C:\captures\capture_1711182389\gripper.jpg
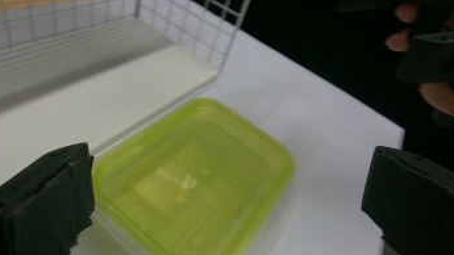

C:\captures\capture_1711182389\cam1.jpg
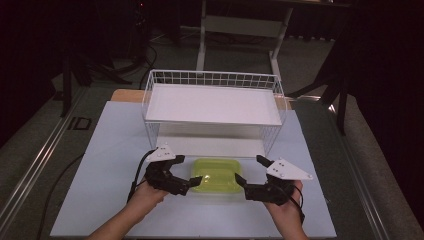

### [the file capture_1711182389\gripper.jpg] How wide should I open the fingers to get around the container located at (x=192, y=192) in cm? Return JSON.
{"result_cm": 11.1}

